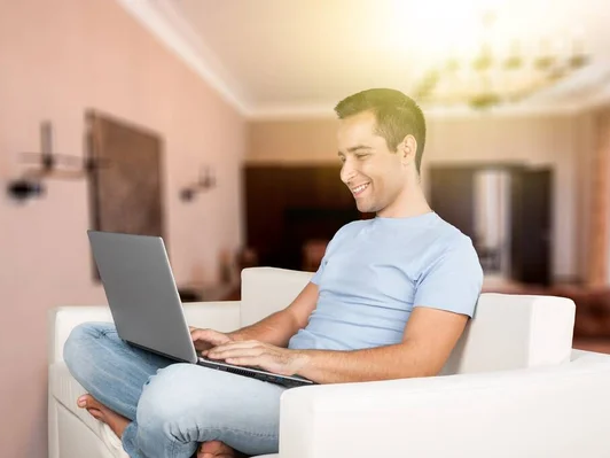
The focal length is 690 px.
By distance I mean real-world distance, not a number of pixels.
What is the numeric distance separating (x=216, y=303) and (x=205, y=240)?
4.02m

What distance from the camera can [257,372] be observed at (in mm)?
1443

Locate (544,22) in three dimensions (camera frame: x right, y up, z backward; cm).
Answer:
(174, 150, -499)

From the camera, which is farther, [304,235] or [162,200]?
[304,235]

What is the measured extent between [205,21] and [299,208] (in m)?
4.11

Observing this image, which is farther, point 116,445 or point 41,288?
point 41,288

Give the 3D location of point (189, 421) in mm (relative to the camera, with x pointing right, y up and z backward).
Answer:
(-224, -375, -1341)

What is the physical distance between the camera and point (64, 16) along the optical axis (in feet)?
10.5

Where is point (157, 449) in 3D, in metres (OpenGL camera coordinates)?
(-0.29, -0.44, -1.38)

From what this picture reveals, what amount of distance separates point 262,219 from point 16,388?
6.18 m

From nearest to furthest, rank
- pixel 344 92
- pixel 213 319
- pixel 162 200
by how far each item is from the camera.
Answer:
1. pixel 213 319
2. pixel 162 200
3. pixel 344 92

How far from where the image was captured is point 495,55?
20.0 ft

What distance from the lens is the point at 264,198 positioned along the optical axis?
8826mm

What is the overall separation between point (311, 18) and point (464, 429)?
396 centimetres

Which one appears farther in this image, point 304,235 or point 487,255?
point 487,255

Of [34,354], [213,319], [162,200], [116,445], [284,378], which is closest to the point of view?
[284,378]

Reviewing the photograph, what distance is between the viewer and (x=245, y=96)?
834 cm

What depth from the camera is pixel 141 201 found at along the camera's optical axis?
425cm

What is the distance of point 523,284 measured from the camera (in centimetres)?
903

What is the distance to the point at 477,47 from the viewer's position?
225 inches

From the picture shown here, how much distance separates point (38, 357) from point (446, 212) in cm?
702

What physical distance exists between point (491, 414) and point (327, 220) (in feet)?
25.1

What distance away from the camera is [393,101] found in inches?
68.4
